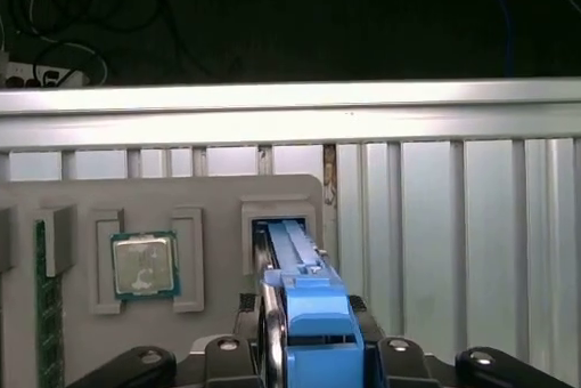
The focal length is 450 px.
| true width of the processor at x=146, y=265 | 4 cm. |
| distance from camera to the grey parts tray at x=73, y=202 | 26 cm. |
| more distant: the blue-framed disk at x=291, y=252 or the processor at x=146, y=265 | The processor. |
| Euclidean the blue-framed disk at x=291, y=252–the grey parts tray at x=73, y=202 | 15 cm. |
